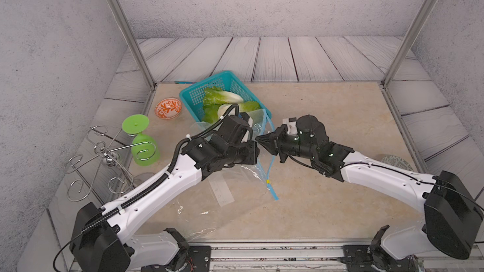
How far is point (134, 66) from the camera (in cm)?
112.6
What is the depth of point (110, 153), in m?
0.658
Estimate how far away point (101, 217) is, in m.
0.404
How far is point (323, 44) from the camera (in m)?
1.118
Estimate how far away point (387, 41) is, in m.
1.096
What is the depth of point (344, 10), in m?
0.989
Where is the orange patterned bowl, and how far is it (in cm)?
(169, 108), 111.1 cm
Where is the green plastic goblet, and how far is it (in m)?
(145, 151), 0.680 m
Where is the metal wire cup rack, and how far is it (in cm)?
(109, 155), 65.0 cm
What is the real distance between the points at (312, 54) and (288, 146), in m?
0.606
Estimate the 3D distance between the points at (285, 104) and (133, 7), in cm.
74.9
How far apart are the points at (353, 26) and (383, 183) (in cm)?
73.9
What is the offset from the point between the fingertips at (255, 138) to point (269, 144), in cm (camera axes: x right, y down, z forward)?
3.8, 0.6, -6.7
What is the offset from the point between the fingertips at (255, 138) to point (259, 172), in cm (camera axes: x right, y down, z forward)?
1.2, 10.5, -0.3
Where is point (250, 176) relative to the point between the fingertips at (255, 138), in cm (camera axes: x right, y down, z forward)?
-1.8, 11.7, 0.2
